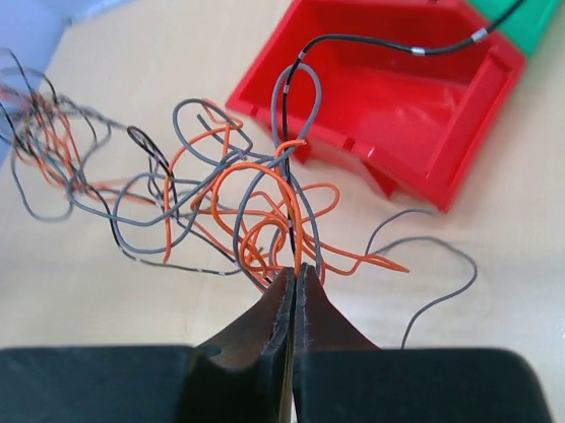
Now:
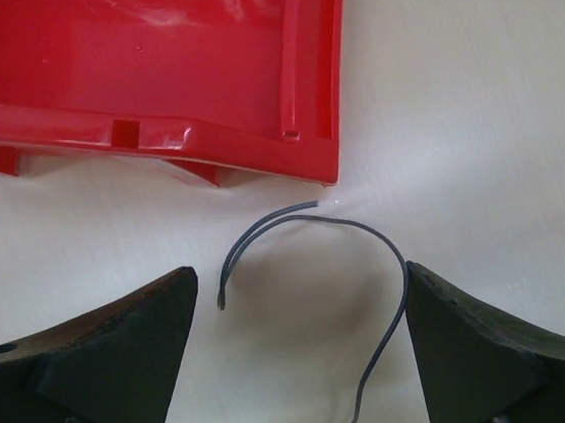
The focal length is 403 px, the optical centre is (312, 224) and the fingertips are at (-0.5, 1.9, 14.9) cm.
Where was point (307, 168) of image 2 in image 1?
[428, 194]
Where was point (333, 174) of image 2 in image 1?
[445, 205]
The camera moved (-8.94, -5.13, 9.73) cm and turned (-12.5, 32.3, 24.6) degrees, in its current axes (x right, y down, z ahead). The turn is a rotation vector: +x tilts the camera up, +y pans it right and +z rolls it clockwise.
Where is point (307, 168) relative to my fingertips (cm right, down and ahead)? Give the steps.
Match in image 1: (428, 194)
Lens distortion: small
With the camera's turn undone = (428, 194) rotated by (12.5, -32.3, -24.6) degrees = (155, 104)
Shift in x = 155 − 307 = -152 px
Pixels from centre = 155 − 312 = -157 px
Depth = (focal length × move right − pixels from centre × move ahead) / shift = (403 × (-8.94) − (-157) × 9.73) / (-152) = (-3602.82 − (-1527.61)) / (-152) = -2075.21 / (-152) = 13.7 cm
Right of the camera = (x − centre x) × depth / focal length = (307 − 312) × 13.7 / 403 = -0.2 cm
Down from the camera = (y − centre y) × depth / focal length = (168 − 224) × 13.7 / 403 = -1.9 cm
Offset = (right, down, depth) − fingertips = (-0.2, -1.9, 13.7) − (-0.5, 1.9, 14.9) = (0.3, -3.8, -1.2) cm
Is that point where the fingertips would close? no
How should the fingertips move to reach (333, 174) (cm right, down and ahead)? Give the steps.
Match in image 1: (445, 205)
Lens distortion: small
With the camera's turn undone = (445, 205) rotated by (12.5, -32.3, -24.6) degrees = (177, 110)
Shift in x = 177 − 333 = -156 px
Pixels from centre = 177 − 312 = -135 px
Depth = (focal length × move right − pixels from centre × move ahead) / shift = (403 × (-8.94) − (-135) × 9.73) / (-156) = (-3602.82 − (-1313.55)) / (-156) = -2289.27 / (-156) = 14.7 cm
Right of the camera = (x − centre x) × depth / focal length = (333 − 312) × 14.7 / 403 = 0.8 cm
Down from the camera = (y − centre y) × depth / focal length = (174 − 224) × 14.7 / 403 = -1.8 cm
Offset = (right, down, depth) − fingertips = (0.8, -1.8, 14.7) − (-0.5, 1.9, 14.9) = (1.3, -3.7, -0.2) cm
Is that point where the fingertips would close? no
